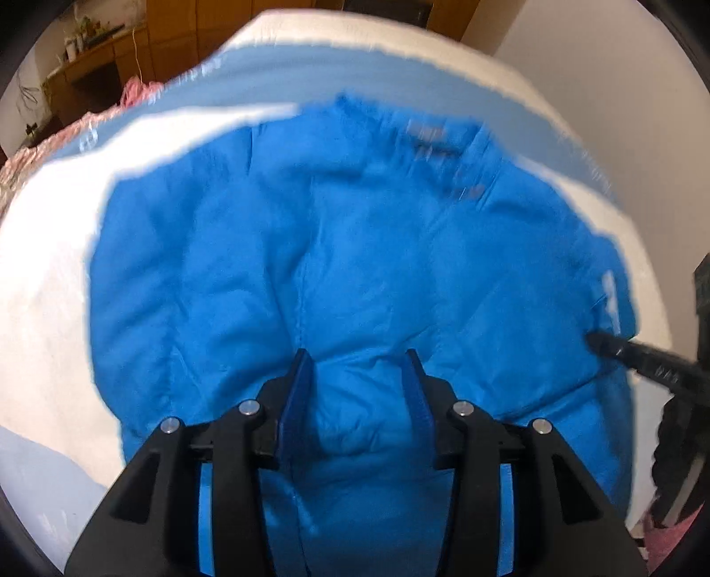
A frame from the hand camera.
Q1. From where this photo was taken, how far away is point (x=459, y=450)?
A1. 6 centimetres

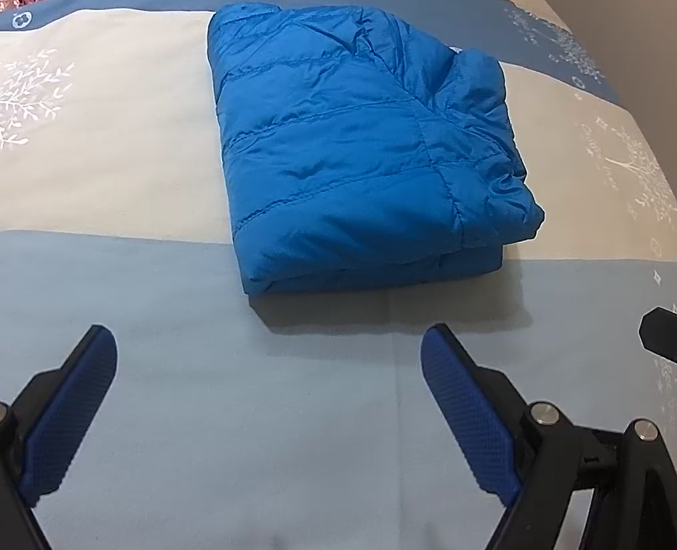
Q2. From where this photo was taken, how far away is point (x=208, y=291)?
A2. 29 centimetres

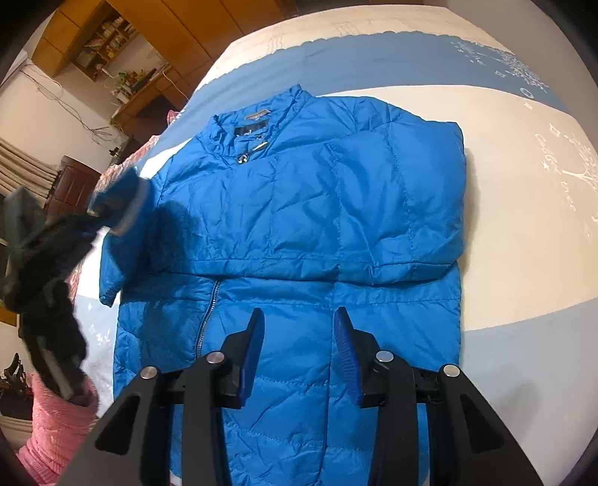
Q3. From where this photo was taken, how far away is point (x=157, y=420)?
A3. 5 centimetres

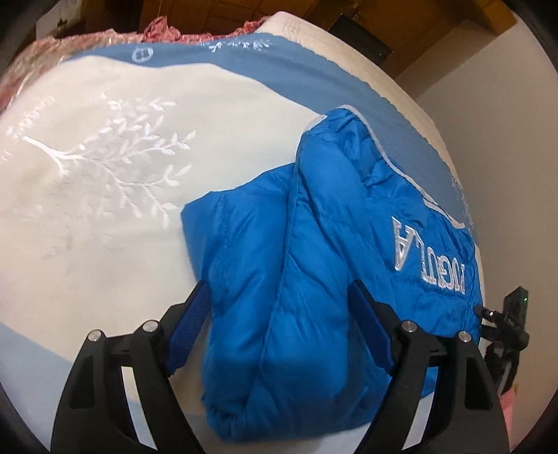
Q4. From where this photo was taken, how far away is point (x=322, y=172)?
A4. 14 centimetres

